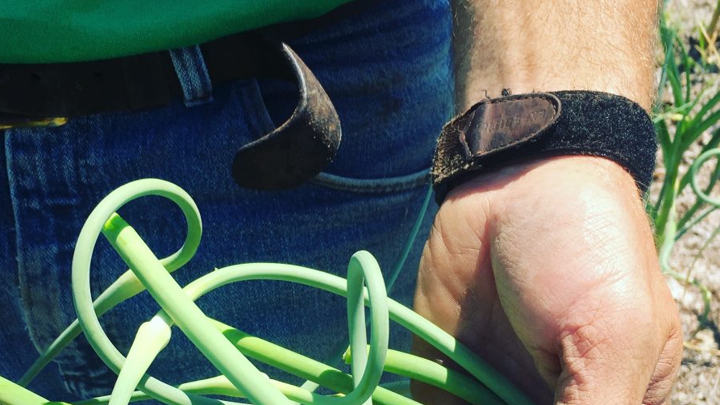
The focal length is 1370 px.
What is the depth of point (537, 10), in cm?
54.3
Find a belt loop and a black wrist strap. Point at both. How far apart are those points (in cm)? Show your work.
Belt loop: at (193, 75), depth: about 55.5 cm
Black wrist strap: at (544, 135), depth: about 52.4 cm
Offset across the image: about 14.0 cm
Depth offset = 55.5 - 52.4 = 3.1 cm
Distance = sqrt(offset across the image^2 + depth offset^2) = sqrt(14.0^2 + 3.1^2) = 14.3 cm
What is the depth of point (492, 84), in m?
0.556
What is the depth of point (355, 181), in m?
0.591
